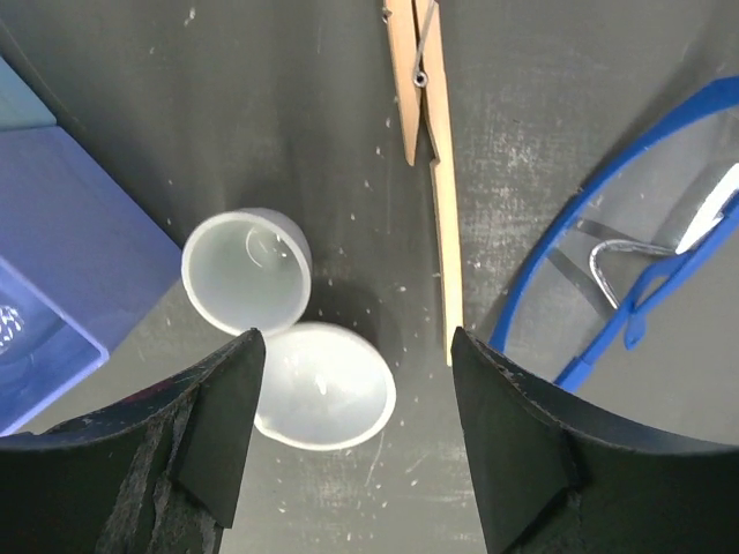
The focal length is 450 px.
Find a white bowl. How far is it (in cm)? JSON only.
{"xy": [323, 386], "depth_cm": 19.8}
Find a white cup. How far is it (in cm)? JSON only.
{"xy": [246, 270], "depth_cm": 17.9}
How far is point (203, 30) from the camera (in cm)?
16.0
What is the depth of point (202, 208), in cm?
18.5
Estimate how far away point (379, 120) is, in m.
0.170
